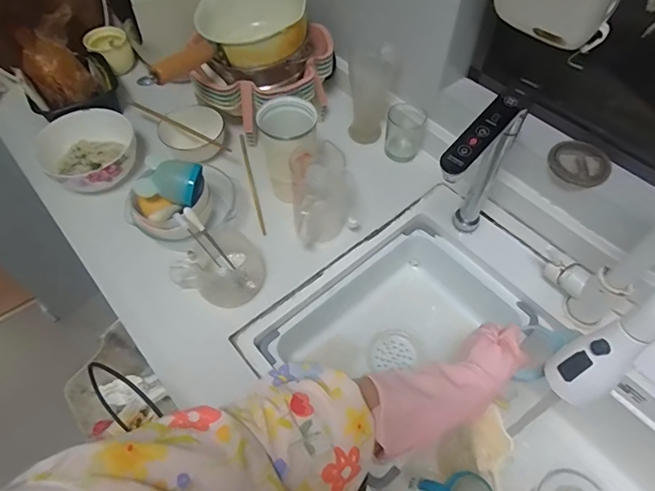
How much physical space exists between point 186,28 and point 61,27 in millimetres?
217

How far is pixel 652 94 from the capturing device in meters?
0.620

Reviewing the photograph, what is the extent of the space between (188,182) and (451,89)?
45.5cm

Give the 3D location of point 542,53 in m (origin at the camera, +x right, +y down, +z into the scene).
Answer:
(0.315, -0.283, 0.656)

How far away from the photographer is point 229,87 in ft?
2.444

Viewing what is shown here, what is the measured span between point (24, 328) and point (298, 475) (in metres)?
1.500

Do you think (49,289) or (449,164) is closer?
(449,164)

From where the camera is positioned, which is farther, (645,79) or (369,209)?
(369,209)

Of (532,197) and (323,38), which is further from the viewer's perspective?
(323,38)

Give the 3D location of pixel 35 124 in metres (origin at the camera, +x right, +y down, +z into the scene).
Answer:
(-0.482, -0.199, 0.735)

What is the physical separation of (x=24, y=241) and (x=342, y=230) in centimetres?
118.0

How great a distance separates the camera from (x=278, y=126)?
2.232ft

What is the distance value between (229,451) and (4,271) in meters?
1.508

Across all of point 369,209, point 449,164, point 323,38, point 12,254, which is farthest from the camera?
point 12,254

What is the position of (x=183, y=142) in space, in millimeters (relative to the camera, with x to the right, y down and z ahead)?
(-266, -189, 822)

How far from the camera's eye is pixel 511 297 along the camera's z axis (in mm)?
688

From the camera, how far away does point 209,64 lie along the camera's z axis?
0.735m

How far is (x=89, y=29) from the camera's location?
2.875ft

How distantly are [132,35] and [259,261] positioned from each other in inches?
22.10

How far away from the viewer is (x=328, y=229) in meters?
0.721

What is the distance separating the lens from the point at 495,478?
0.434 metres

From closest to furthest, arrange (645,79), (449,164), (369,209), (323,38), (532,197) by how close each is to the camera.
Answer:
(449,164) → (645,79) → (532,197) → (323,38) → (369,209)

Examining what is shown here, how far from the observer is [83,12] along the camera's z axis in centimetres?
87.1
